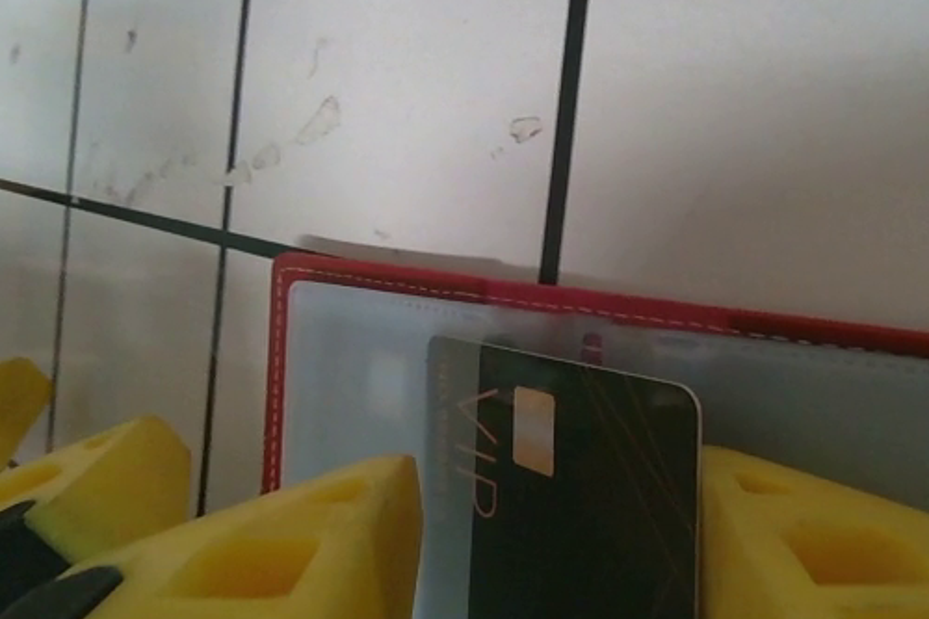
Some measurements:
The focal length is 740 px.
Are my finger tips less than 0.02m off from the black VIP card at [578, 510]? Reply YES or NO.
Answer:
YES
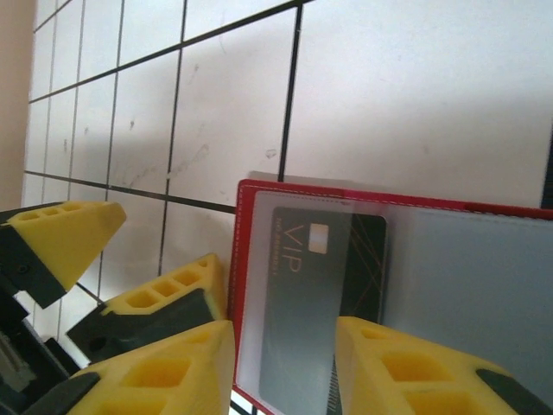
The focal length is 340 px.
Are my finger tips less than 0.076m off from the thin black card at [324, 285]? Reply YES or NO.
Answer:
YES
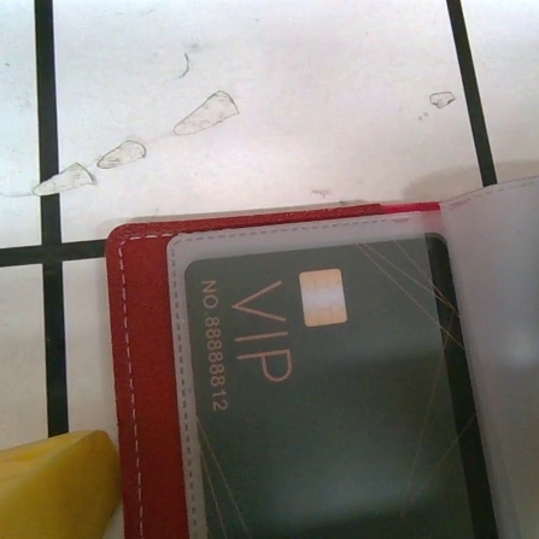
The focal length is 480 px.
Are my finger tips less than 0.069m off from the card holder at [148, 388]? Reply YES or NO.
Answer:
YES
